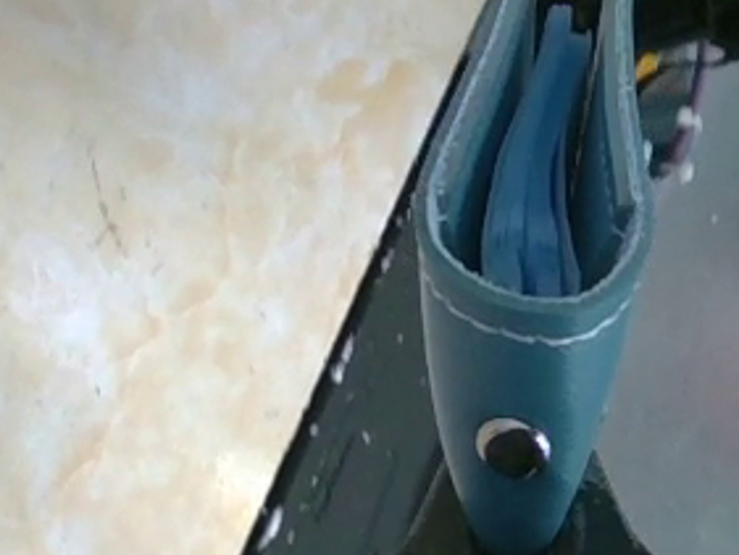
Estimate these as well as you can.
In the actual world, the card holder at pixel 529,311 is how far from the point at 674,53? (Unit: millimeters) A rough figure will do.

493 mm

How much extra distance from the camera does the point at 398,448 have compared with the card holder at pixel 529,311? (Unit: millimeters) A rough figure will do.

324 mm

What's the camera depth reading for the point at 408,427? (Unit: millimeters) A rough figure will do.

420 mm

